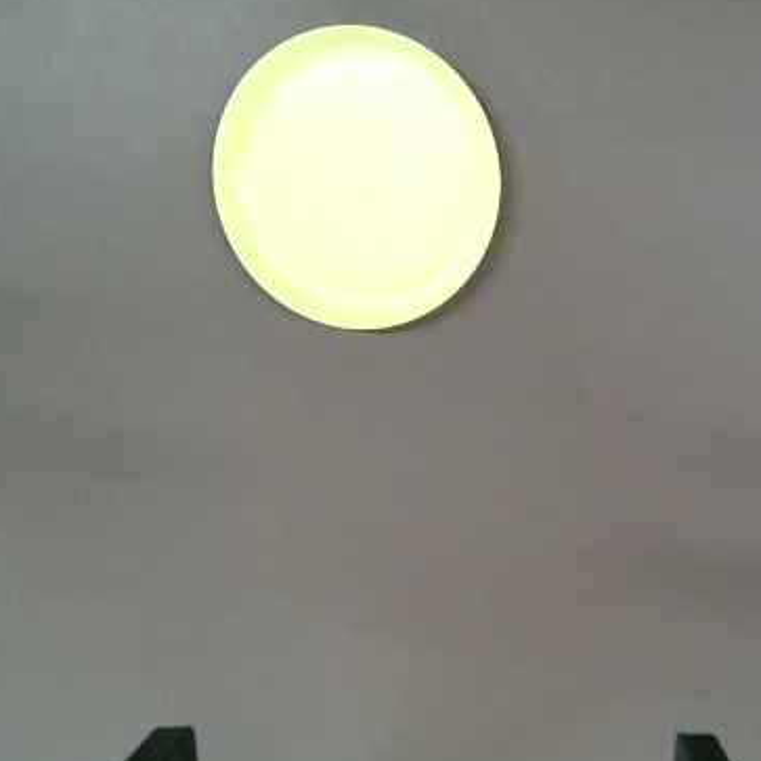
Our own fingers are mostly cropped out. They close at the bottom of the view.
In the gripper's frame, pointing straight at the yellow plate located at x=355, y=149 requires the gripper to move up.
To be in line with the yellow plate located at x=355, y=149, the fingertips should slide 8 centimeters to the left.
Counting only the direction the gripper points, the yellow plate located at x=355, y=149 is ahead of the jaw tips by 39 centimeters.
